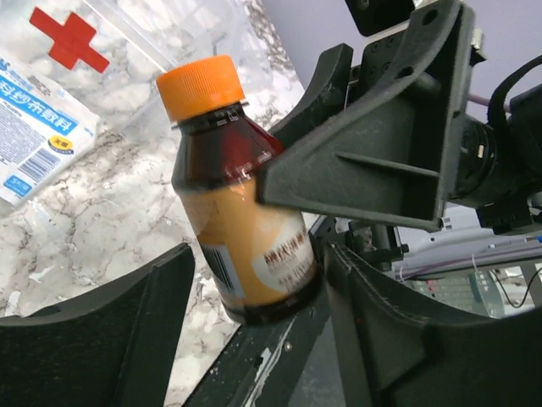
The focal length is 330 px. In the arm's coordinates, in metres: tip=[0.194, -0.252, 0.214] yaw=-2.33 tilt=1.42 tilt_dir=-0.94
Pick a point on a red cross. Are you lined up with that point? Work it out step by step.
Red cross: at (72, 37)
Where the gripper would land if it went straight down: (258, 249)
Error right in the picture: about -0.075 m
Error up in the picture: about 0.185 m
Picture right, in the arm's axes = (cos(yaw), sin(yaw)) = (cos(-2.33), sin(-2.33)) = (-0.688, -0.725)
Picture up, in the arm's axes = (-sin(yaw), cos(yaw)) = (0.725, -0.688)
Move = error right * picture right + error up * picture up = -0.075 * (-0.688, -0.725) + 0.185 * (0.725, -0.688) = (0.186, -0.073) m
Target = tip + move = (0.194, -0.252) + (0.186, -0.073) = (0.380, -0.325) m
Length of the move = sqrt(0.186^2 + (-0.073)^2) = 0.200 m
Lined up (within 0.02 m)? 0.200 >= 0.02, so no
